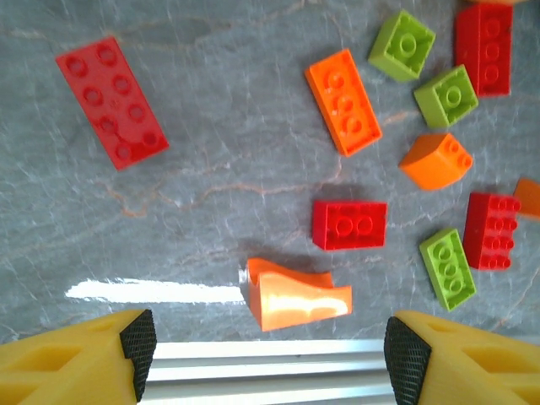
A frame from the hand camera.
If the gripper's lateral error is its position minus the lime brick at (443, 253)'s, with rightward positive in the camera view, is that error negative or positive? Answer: Negative.
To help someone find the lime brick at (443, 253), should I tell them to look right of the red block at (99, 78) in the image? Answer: Yes.
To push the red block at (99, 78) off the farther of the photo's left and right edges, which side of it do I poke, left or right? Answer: Left.
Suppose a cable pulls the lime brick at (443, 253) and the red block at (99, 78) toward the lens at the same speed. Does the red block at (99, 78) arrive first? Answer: Yes.
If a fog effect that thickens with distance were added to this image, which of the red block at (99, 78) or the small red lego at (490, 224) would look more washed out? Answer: The small red lego.
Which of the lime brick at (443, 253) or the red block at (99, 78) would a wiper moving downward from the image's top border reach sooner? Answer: The red block.
